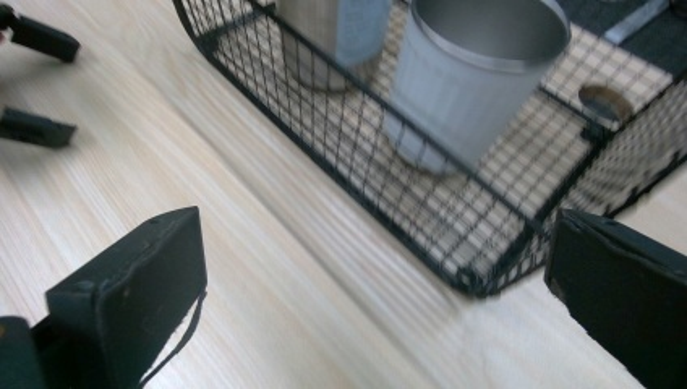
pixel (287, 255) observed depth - 23.2 cm
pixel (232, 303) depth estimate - 21.5 cm
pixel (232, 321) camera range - 21.0 cm
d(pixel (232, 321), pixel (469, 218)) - 17.1 cm
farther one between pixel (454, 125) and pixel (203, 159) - Pixel (203, 159)
